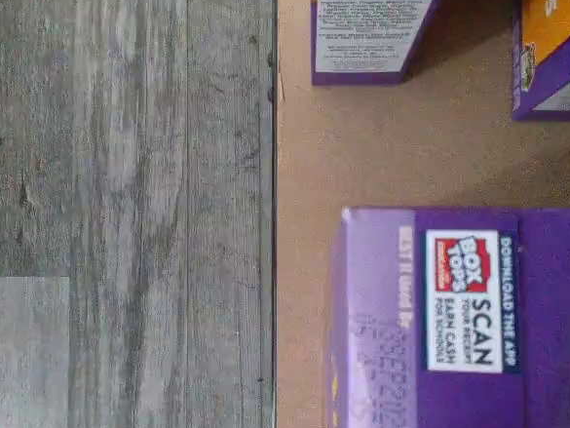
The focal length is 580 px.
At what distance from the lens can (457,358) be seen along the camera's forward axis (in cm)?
10.3

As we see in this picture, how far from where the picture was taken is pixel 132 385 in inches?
14.63

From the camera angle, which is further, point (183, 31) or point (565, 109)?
point (183, 31)

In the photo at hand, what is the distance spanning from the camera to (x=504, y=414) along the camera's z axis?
3.96 inches

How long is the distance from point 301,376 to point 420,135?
140mm

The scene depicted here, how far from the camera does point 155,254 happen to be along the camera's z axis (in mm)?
379

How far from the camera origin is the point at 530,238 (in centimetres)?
10.5

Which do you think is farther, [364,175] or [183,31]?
[183,31]

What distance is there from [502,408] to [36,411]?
13.65 inches

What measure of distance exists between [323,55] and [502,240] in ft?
0.599

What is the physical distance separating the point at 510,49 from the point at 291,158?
0.127 meters

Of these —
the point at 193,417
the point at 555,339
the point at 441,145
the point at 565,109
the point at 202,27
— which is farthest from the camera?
the point at 202,27

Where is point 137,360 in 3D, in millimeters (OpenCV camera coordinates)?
(-94, 93, 373)

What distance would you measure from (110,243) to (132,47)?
5.09 inches

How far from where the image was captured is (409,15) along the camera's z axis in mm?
227

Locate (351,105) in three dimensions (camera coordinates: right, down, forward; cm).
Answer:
(3.5, -5.7, 31.2)

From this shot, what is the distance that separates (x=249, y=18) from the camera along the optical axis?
391 millimetres

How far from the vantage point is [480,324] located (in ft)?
0.339

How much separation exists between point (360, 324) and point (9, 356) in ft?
1.104

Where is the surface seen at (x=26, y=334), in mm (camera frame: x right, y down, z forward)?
(-165, 77, 377)

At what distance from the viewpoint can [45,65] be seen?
15.47 inches

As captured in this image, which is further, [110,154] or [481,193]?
[110,154]

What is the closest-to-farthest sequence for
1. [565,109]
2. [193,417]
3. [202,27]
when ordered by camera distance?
[565,109] < [193,417] < [202,27]
